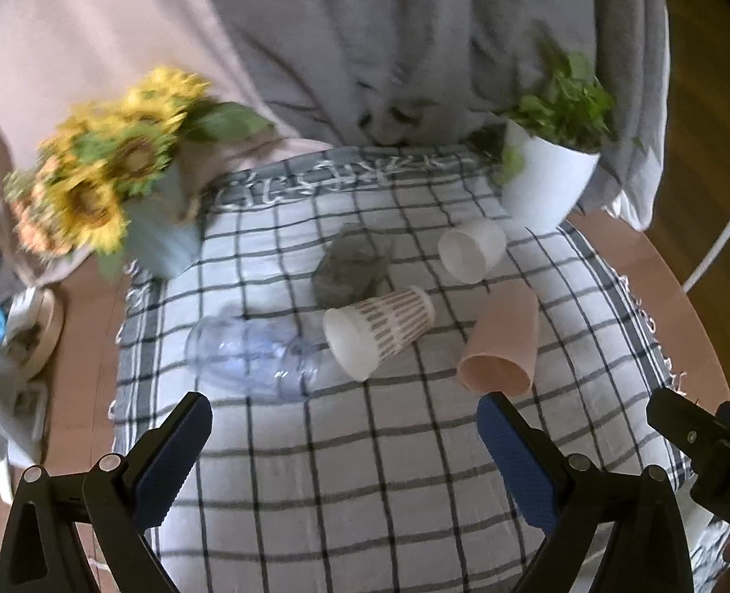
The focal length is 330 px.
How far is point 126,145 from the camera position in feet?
0.72

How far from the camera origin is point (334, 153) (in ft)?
1.62

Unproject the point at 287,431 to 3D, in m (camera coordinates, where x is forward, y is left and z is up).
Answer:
(0.293, 0.075, -0.133)

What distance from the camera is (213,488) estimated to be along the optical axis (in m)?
0.25

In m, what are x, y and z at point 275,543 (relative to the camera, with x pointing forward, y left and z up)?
(0.225, 0.078, -0.227)

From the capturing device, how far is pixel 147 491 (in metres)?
0.06

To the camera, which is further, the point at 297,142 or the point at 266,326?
the point at 297,142

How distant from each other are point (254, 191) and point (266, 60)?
218mm

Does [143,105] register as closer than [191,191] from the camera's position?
Yes

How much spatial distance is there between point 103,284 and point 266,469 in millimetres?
433

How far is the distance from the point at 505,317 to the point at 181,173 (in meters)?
0.40

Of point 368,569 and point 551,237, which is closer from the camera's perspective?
point 368,569

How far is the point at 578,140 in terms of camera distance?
0.35 meters

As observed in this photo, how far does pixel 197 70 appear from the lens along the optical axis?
306mm

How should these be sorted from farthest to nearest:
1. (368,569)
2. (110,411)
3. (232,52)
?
(232,52) > (110,411) > (368,569)

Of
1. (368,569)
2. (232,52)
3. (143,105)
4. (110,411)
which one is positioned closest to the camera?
(368,569)

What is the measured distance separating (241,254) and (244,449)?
269mm

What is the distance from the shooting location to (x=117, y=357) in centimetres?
34.1

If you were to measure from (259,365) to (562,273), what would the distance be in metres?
0.41

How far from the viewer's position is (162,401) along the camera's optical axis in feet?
1.00

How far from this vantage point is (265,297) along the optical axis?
38.9 cm

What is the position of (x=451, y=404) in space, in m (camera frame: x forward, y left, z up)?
(0.305, -0.088, -0.107)

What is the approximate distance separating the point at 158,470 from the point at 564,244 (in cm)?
53.0
